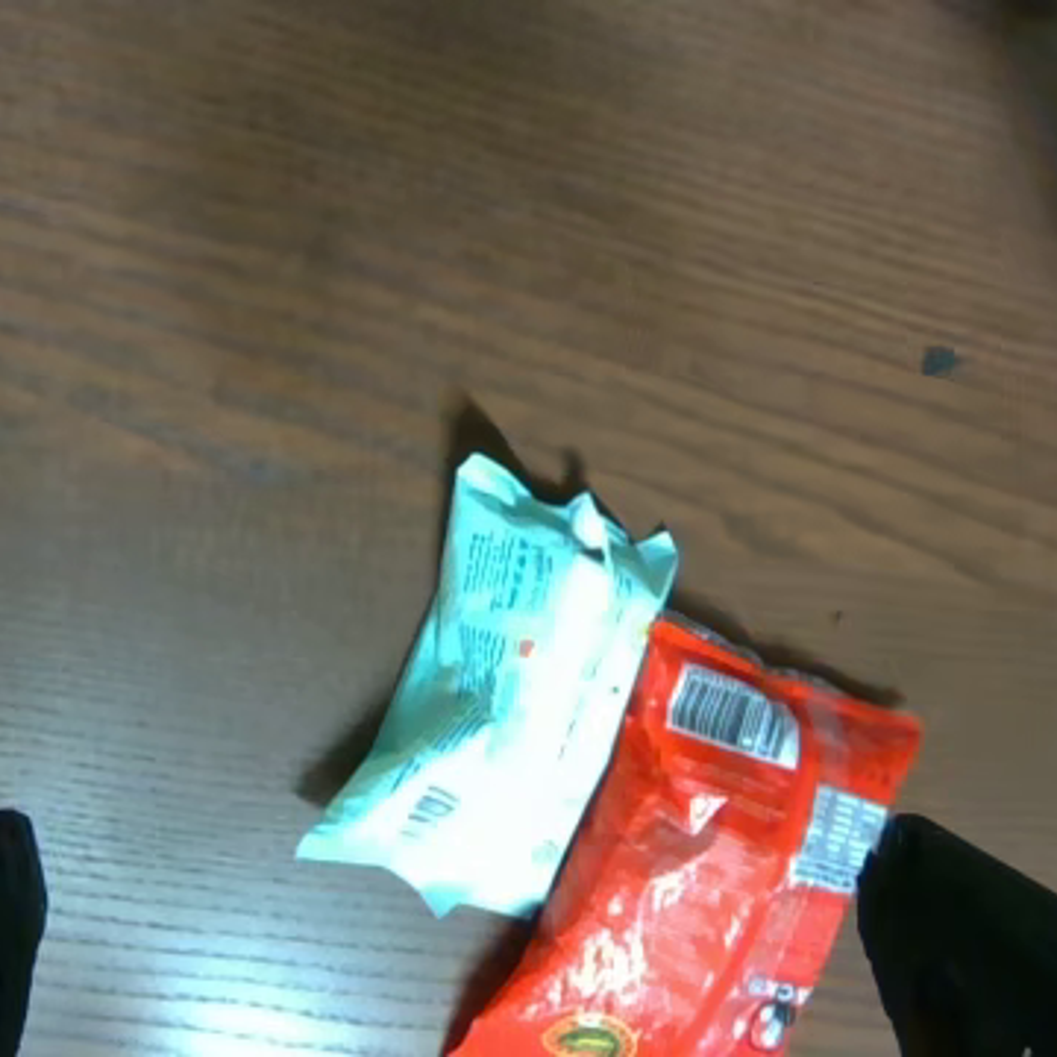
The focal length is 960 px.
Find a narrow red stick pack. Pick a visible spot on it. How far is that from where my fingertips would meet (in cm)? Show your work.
Where the fingertips would meet: at (435, 866), depth ≈ 9.5 cm
Narrow red stick pack: at (667, 970), depth ≈ 28.9 cm
Ahead = object depth − fingertip depth = 28.9 − 9.5 = 19.4 cm
Right of the fingertips ≈ 6.9 cm
Down from the fingertips ≈ 10.1 cm
Distance = √(ahead² + right² + down²) = √(19.4² + 6.9² + 10.1²) = 22.9 cm
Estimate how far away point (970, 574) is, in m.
0.34
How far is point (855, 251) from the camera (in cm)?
32.7
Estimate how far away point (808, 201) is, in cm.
32.2
